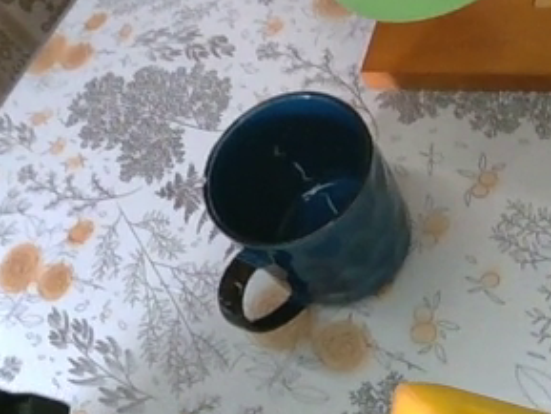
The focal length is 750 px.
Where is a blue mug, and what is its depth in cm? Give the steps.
Position in the image: (302, 189)
Endpoints: (259, 103), (329, 304)
Size in pixels = sqrt((329 - 259)**2 + (304 - 103)**2) = 213 px
Actual size ~ 11.3 cm
Depth = focal length * actual size / size in pixels = 750 * 11.3 / 213 = 39.8 cm
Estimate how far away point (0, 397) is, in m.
0.22
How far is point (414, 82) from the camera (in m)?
0.45
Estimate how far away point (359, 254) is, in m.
0.36
